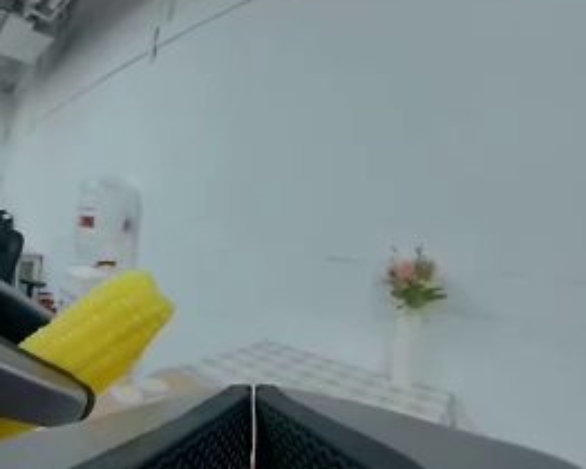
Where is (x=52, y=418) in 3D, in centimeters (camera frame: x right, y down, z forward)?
(-11.9, 9.6, 13.6)

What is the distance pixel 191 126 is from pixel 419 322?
3.939 feet

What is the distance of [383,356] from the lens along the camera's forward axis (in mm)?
901

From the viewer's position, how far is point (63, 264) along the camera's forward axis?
2.118 meters

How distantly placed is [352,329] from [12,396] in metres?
0.913

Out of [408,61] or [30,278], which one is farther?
[30,278]

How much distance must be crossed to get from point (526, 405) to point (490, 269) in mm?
345

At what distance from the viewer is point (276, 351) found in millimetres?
1012

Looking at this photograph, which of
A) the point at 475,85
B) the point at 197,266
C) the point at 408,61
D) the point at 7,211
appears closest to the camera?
the point at 475,85

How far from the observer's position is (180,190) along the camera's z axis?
142.3cm

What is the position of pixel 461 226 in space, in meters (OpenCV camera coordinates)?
(0.428, -0.016, 0.813)

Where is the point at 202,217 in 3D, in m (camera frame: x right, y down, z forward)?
(-0.365, -0.066, 1.326)

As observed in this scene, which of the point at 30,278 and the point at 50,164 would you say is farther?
the point at 50,164

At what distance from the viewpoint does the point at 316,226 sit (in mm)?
1044

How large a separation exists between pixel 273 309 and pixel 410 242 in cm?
49.5

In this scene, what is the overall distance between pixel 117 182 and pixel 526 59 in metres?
1.690

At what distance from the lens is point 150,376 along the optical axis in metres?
0.716

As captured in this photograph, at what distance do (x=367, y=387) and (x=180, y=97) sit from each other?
1435 millimetres

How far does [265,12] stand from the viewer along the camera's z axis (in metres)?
1.219

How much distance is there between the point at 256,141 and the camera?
1200 millimetres

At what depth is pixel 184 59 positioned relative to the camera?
1486 mm

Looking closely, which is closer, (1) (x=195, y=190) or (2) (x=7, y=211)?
(1) (x=195, y=190)

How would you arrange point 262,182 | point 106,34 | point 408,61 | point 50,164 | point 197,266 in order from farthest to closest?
point 50,164
point 106,34
point 197,266
point 262,182
point 408,61
